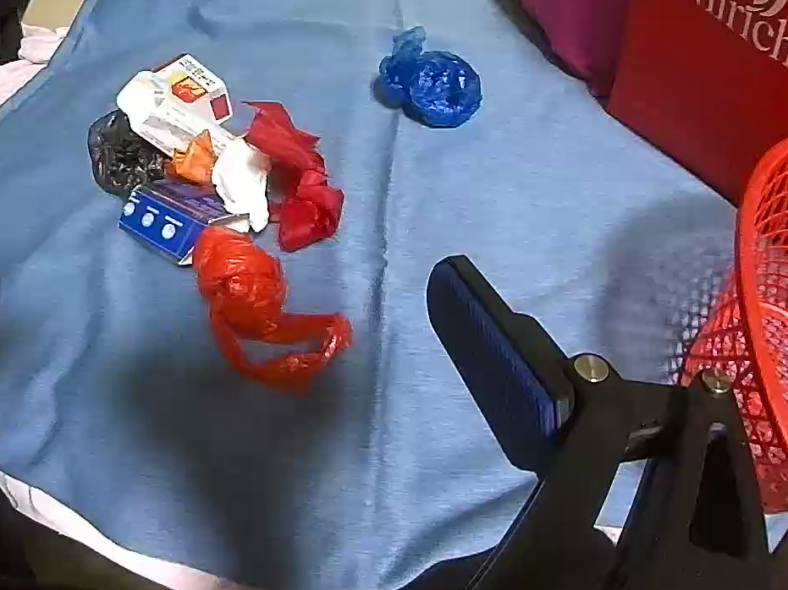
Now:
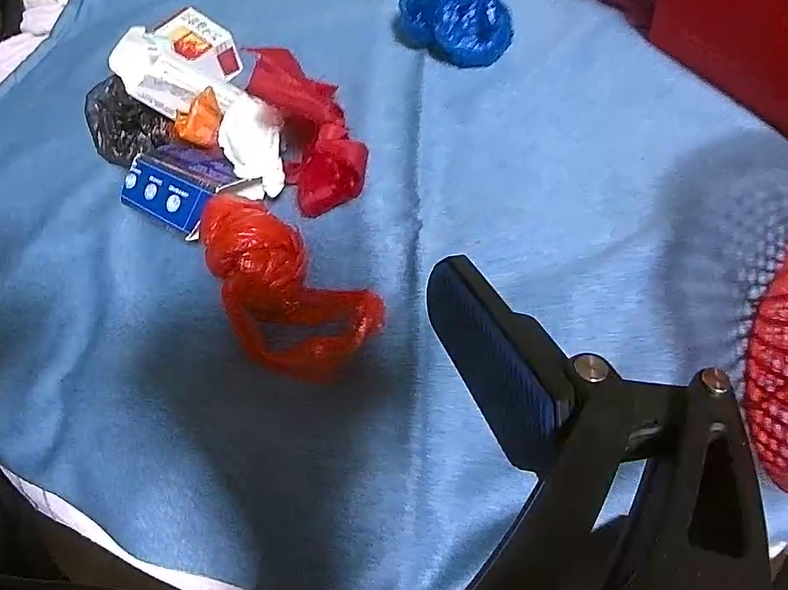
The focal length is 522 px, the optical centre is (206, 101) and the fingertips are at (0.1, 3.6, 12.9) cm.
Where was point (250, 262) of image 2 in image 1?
[238, 285]
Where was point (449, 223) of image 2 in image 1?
[411, 263]
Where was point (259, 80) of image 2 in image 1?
[255, 130]
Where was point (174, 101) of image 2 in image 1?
[173, 141]
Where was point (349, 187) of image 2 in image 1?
[325, 227]
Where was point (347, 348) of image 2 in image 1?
[318, 364]
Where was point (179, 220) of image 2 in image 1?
[172, 246]
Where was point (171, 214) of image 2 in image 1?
[165, 240]
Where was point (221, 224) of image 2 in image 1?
[212, 251]
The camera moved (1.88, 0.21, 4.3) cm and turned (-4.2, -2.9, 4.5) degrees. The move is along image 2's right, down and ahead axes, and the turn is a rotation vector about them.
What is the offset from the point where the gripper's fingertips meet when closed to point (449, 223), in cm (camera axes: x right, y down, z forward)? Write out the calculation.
In image 1: (411, 263)
Lens distortion: too large to triangulate
Estimated depth ≈ 28.8 cm
Right of the camera ≈ 14.8 cm
Down from the camera ≈ 7.4 cm
From the fingertips = (right, down, depth) − fingertips = (14.8, 7.4, 28.8) − (0.1, 3.6, 12.9) = (14.7, 3.8, 15.9) cm
Would closing now pinch that exact spot? no
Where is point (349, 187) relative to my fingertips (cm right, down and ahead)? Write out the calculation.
In image 1: (325, 227)
Lens distortion: small
With the camera's turn undone = (325, 227) rotated by (4.2, 2.9, -4.5) degrees = (359, 178)
Disparity in x = 359 − 349 = 10 px
Pixels from centre = 359 − 206 = 153 px
Depth = (focal length × move right − pixels from centre × move ahead) ÷ disparity = (522 × 1.88 − 153 × 4.3) ÷ 10 = (981.36 − 657.9) ÷ 10 = 323.46 ÷ 10 = 32.3 cm
Right of the camera ≈ 9.2 cm
Down from the camera ≈ 5.5 cm
From the fingertips = (right, down, depth) − fingertips = (9.2, 5.5, 32.3) − (0.1, 3.6, 12.9) = (9.1, 1.9, 19.4) cm
Would closing now pinch that exact spot? no
